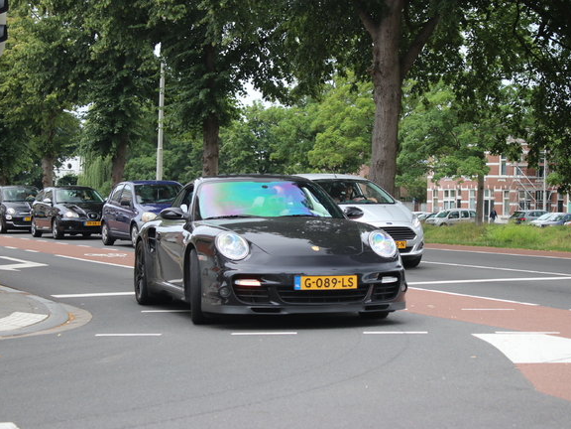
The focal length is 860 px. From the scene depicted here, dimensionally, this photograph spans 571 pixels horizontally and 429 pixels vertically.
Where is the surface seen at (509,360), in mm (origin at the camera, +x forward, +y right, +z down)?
(6012, 1560, 1021)

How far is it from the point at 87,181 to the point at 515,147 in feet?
166

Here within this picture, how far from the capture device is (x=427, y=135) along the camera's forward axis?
55171 mm

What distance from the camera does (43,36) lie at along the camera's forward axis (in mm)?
36601

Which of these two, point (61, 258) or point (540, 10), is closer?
point (61, 258)

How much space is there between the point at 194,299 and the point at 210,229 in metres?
0.64

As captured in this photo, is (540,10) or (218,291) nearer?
(218,291)

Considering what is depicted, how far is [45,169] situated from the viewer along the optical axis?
49.6m

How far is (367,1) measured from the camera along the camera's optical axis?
79.3 ft

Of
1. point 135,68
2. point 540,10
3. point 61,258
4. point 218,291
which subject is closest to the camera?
point 218,291

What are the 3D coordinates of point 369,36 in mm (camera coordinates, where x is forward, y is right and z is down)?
(27843, 2703, -5741)

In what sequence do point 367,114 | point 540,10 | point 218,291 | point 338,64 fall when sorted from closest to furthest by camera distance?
point 218,291 → point 540,10 → point 338,64 → point 367,114

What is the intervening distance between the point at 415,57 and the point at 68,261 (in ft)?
40.1

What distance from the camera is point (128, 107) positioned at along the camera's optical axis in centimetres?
3577

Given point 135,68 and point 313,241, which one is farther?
point 135,68

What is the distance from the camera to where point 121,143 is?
120 ft

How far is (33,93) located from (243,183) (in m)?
33.3

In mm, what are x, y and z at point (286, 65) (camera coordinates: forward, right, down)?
(32221, 56, -5563)

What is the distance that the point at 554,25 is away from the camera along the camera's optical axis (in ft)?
79.9

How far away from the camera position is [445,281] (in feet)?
42.2

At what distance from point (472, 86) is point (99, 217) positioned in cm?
1302

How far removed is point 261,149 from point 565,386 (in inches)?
2845

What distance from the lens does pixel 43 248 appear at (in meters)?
22.0
